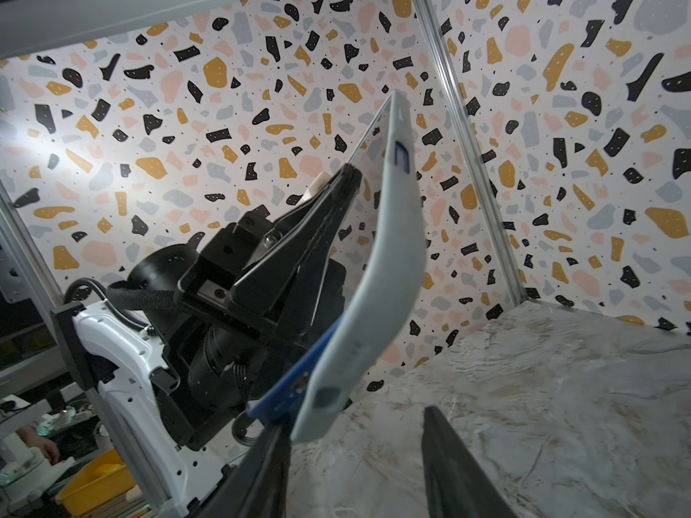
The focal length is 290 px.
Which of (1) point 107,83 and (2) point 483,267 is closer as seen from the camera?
(1) point 107,83

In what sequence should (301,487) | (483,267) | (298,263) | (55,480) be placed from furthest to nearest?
(55,480)
(483,267)
(301,487)
(298,263)

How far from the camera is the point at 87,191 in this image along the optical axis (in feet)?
2.126

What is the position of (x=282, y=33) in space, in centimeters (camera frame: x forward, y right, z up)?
(71.6, -15.3, 51.7)

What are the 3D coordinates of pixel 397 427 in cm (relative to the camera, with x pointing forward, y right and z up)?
(56.5, 10.2, -30.7)

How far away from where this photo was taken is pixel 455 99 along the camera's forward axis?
0.756 metres

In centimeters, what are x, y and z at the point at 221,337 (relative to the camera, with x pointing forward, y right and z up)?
(18.9, -7.8, -4.7)

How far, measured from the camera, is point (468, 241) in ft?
2.669

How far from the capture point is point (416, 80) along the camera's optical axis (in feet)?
2.508

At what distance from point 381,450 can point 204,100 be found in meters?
0.798

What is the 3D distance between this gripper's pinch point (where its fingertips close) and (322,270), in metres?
0.069

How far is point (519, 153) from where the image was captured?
66.6 cm

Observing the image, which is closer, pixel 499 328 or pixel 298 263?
pixel 298 263

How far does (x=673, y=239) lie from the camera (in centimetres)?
45.7

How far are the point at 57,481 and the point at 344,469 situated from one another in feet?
3.558

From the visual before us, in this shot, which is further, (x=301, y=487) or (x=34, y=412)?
(x=34, y=412)

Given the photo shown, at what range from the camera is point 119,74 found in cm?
65.9

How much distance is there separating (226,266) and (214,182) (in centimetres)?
61.0

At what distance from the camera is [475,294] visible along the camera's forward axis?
824 millimetres

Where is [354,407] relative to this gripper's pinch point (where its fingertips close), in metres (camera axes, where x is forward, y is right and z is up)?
(0.587, 0.018, -0.274)

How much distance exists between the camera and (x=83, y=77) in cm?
64.5

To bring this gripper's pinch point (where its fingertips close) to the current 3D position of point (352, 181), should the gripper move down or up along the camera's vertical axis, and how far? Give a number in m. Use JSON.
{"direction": "up", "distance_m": 0.083}

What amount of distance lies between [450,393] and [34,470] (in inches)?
51.20

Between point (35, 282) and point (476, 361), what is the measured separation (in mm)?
931

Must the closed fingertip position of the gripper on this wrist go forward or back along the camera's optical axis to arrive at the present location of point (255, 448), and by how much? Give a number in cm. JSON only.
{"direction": "back", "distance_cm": 1.8}

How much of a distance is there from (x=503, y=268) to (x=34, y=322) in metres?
1.194

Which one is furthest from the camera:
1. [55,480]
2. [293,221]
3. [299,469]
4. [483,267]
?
[55,480]
